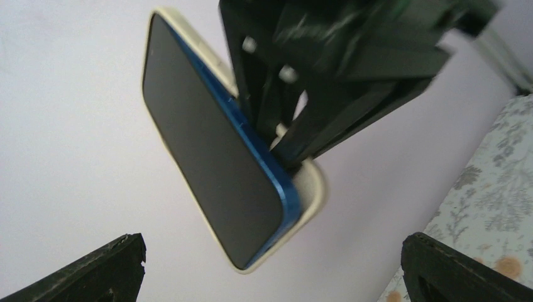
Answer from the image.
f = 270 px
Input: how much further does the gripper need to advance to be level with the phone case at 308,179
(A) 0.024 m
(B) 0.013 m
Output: A
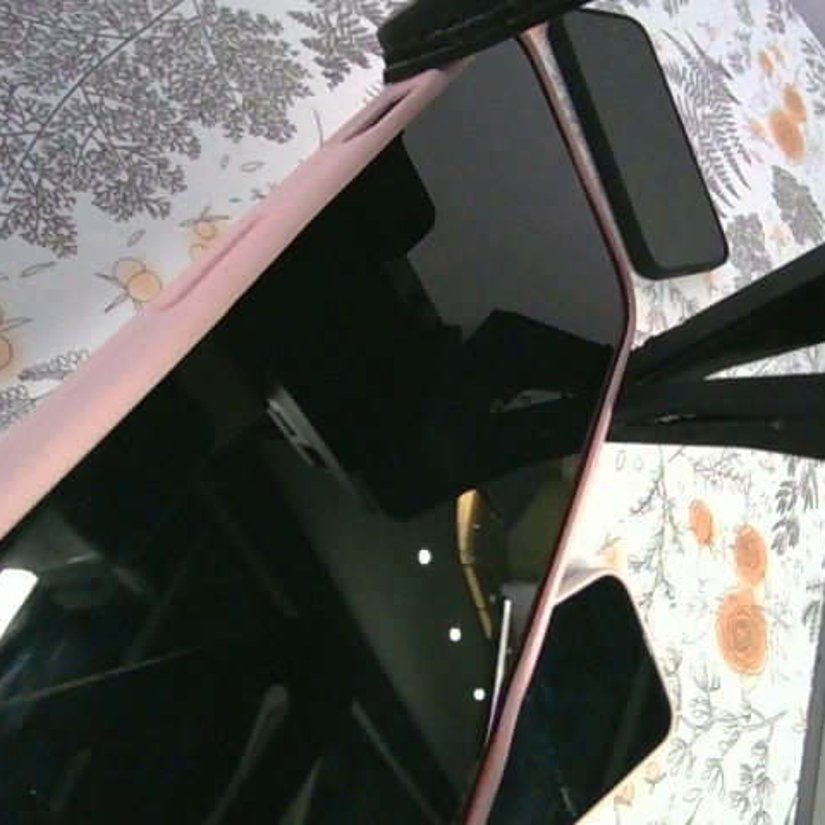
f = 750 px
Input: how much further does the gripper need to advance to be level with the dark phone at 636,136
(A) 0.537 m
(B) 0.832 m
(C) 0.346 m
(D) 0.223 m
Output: C
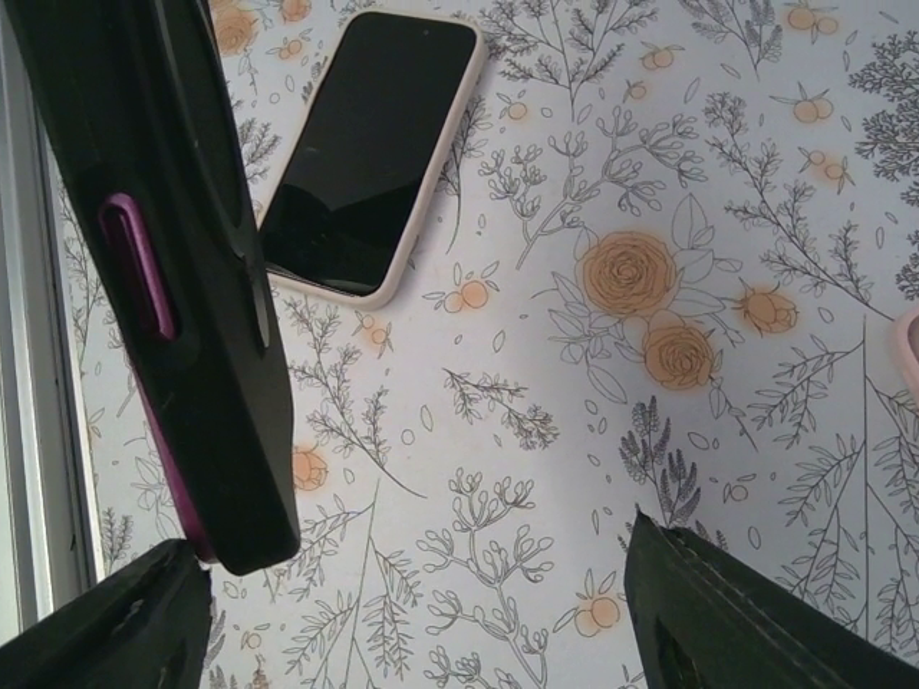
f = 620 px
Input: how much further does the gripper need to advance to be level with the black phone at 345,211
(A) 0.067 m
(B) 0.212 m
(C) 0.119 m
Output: B
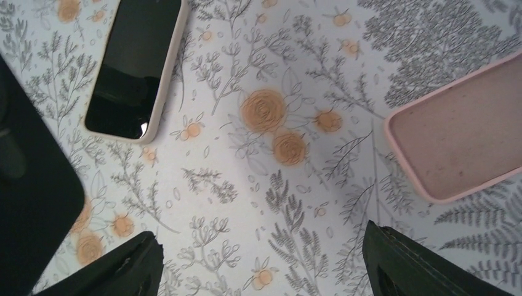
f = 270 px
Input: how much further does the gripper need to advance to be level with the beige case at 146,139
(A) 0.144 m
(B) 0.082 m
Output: A
